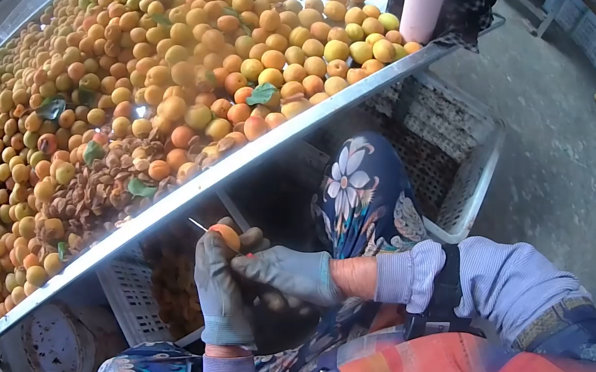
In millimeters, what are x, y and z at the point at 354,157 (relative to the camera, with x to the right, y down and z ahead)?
(78, -39, 419)

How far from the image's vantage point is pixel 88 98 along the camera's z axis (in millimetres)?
493

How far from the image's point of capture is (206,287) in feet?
1.018

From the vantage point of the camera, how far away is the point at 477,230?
83.6 centimetres

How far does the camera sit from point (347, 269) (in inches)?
12.14

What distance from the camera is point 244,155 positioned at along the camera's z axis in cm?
41.2

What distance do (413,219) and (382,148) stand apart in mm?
111

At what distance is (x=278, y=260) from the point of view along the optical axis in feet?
1.085

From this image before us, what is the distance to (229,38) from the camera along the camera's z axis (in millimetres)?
509

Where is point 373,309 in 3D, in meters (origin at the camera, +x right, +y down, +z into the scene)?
(0.102, 0.160, 0.370)

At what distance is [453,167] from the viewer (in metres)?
0.865

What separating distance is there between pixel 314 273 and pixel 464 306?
6.57 inches

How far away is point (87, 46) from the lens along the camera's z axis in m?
0.478

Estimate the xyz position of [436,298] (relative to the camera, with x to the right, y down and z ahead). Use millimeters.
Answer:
(146, 114, 278)

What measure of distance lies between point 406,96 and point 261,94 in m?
0.507
